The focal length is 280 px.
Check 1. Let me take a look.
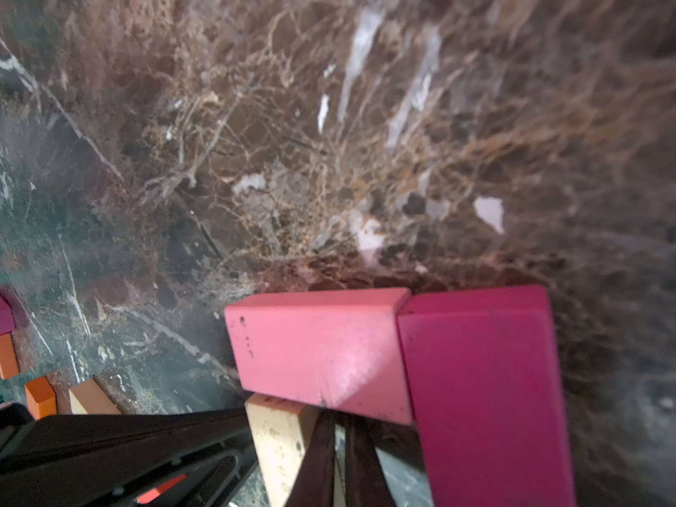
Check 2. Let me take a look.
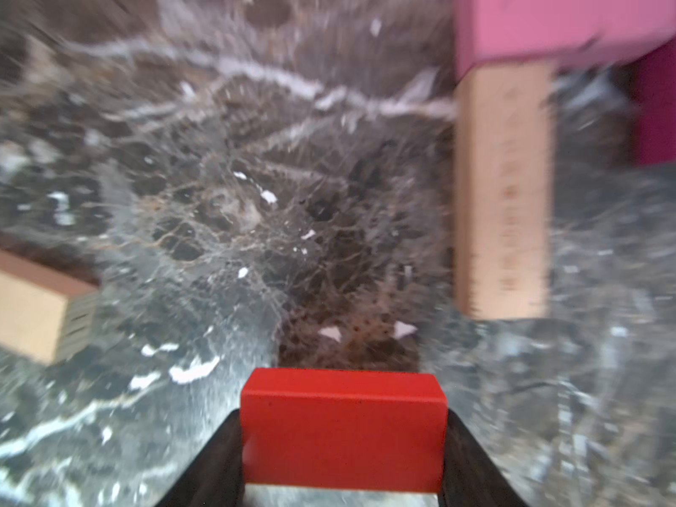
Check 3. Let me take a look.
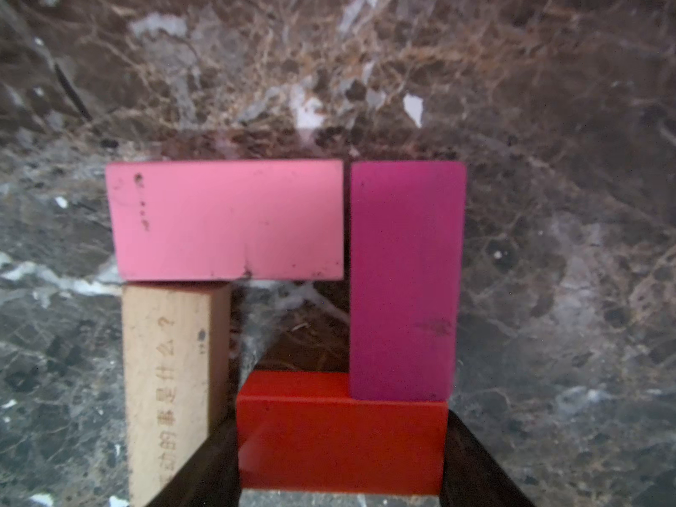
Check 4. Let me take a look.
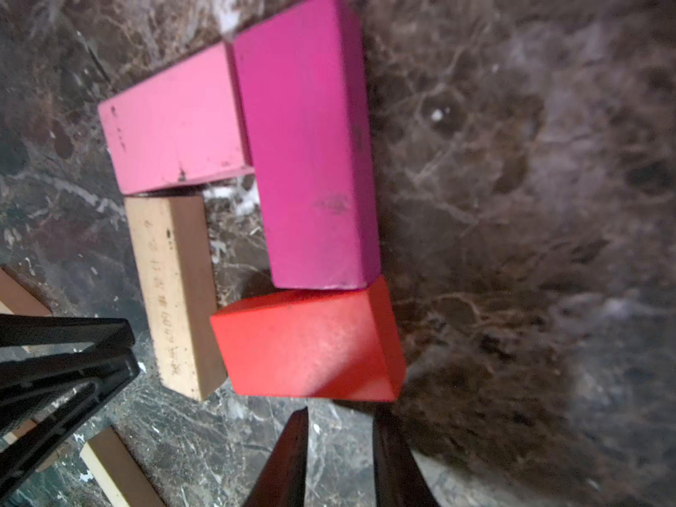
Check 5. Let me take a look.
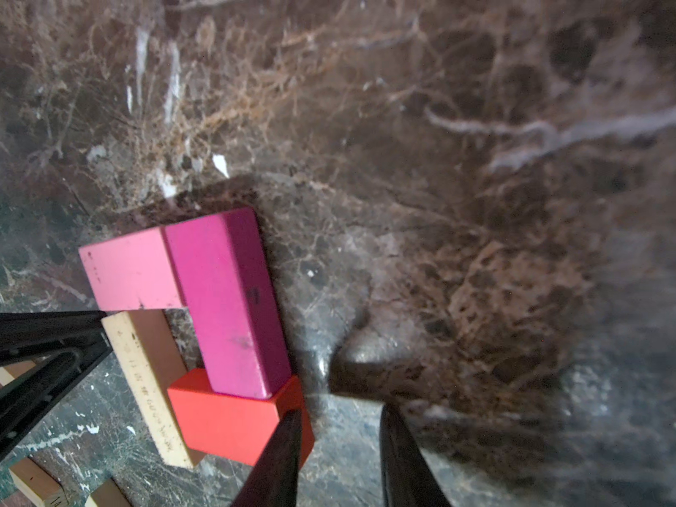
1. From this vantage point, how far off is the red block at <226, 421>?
4.2 inches from the camera.
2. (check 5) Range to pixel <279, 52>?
It's roughly 3.2 inches from the lens.
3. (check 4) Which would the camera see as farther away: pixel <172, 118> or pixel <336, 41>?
My answer is pixel <172, 118>.
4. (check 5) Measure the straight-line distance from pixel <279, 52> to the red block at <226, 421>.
4.7 inches
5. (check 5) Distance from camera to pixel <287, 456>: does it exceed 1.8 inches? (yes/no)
Yes
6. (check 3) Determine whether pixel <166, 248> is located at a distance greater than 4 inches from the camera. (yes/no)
No
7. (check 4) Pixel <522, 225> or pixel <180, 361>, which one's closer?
The nearer one is pixel <522, 225>.
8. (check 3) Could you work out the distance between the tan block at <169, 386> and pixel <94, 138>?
That's roughly 2.8 inches.
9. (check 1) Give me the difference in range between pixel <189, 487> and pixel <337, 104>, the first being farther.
Approximately 1.3 inches.
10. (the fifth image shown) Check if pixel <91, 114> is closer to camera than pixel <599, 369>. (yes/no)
No
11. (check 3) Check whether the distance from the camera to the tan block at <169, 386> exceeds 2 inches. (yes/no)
Yes
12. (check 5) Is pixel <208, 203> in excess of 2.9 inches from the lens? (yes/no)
Yes
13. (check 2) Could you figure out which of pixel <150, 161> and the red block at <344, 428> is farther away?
That's pixel <150, 161>.
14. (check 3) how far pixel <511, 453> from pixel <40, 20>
Around 7.5 inches, point to point.
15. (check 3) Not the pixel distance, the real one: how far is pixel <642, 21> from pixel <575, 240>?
My estimate is 2.2 inches.
